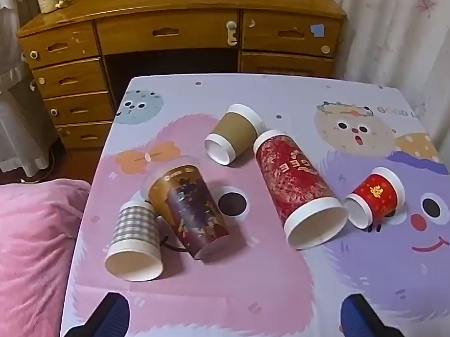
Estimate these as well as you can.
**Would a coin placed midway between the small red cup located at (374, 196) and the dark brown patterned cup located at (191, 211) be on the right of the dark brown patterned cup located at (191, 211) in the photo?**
yes

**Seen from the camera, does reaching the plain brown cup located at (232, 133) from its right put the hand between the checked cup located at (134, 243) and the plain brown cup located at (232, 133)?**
no

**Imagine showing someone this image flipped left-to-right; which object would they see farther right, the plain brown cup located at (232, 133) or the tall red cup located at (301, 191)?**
the plain brown cup

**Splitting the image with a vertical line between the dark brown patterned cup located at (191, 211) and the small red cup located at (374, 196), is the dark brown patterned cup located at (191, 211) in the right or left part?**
left

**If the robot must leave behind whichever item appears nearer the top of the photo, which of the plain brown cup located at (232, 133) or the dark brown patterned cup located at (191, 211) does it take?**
the dark brown patterned cup

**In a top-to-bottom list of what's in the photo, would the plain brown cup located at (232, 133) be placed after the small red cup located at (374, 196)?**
no

